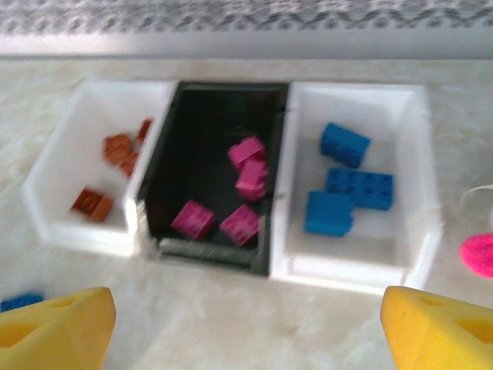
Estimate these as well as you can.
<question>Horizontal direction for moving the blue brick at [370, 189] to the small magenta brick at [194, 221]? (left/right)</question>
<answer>Left</answer>
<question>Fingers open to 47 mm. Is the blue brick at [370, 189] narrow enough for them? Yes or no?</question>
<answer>Yes</answer>
